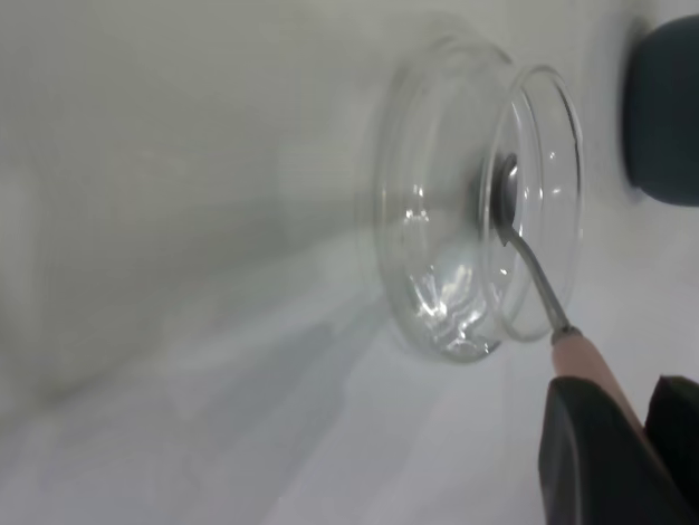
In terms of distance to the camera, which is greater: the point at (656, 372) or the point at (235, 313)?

The point at (656, 372).

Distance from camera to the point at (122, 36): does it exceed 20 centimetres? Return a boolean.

False

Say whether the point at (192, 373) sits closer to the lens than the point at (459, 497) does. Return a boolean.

True

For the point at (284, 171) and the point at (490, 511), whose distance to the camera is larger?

The point at (490, 511).

